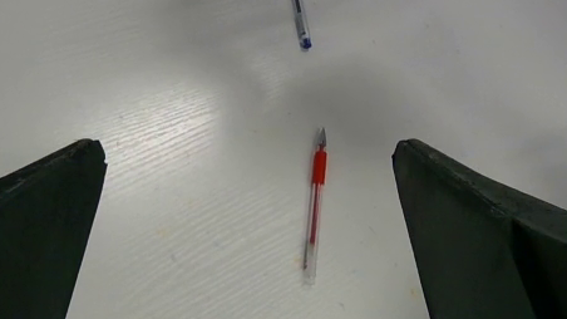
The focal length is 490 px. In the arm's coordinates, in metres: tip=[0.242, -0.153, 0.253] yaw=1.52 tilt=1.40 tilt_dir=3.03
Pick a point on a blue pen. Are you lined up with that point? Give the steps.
Blue pen: at (301, 19)
Where the gripper would land if it went straight down: (153, 274)
Gap right in the image ≈ 0.120 m
Gap up in the image ≈ 0.246 m
Image right, in the arm's axes = (cos(yaw), sin(yaw)) = (cos(1.52), sin(1.52)) = (0.051, 0.999)
Image up, in the arm's axes = (-sin(yaw), cos(yaw)) = (-0.999, 0.051)
Move = gap right × image right + gap up × image up = 0.120 × (0.051, 0.999) + 0.246 × (-0.999, 0.051) = (-0.240, 0.132) m
Target = tip + move = (0.242, -0.153) + (-0.240, 0.132) = (0.002, -0.021) m
Length of the move = √((-0.240)² + 0.132²) = 0.274 m
Lined up (within 0.02 m)? 0.274 ≥ 0.02, so no
